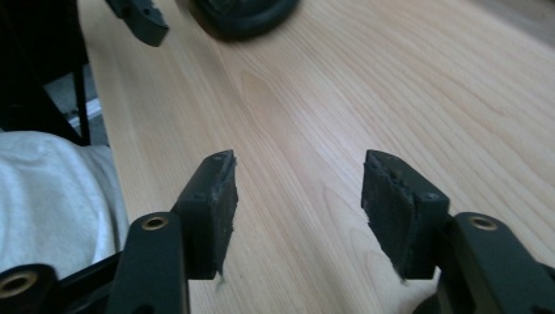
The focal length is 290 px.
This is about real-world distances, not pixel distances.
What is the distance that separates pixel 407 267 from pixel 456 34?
0.23 metres

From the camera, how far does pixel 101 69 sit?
290 mm

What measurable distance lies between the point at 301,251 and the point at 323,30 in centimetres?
19.6

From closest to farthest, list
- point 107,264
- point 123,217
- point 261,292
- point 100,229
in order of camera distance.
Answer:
point 107,264 → point 261,292 → point 100,229 → point 123,217

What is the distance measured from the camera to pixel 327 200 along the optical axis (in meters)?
0.18

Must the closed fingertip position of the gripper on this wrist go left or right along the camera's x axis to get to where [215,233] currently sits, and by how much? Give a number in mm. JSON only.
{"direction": "left", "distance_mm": 25}

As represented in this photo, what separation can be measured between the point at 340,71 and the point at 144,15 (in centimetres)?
15.0

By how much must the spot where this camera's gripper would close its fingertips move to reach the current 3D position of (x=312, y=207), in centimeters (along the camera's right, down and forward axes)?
(1.4, 2.6, 7.2)

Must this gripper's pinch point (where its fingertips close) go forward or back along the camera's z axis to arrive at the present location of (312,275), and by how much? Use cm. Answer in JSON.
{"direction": "forward", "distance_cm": 5.2}

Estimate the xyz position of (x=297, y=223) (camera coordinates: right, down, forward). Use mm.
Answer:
(13, 42, 181)

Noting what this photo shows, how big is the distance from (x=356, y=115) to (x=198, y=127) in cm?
12.5

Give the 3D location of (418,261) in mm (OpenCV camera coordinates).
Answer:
(38, 28, 76)

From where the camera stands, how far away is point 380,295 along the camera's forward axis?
154mm

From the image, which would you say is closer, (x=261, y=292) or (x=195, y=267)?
(x=195, y=267)

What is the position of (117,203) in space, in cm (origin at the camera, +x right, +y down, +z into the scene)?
(-12.7, 3.7, 22.5)

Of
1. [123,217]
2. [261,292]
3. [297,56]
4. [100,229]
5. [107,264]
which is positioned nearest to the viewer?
[107,264]

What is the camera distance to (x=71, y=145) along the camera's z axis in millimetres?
243

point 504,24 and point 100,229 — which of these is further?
point 504,24

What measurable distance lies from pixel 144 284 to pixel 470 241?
0.07 m

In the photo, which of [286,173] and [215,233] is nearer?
[215,233]

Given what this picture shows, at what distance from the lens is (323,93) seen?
0.23 m

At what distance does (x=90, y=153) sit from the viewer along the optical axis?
271mm

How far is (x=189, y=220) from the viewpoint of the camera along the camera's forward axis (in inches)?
2.85

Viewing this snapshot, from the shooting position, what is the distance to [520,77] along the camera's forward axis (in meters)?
0.20

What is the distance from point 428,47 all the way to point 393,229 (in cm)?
20.4

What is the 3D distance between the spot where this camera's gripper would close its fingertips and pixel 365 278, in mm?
88

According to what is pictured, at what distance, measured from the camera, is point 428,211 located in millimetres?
71
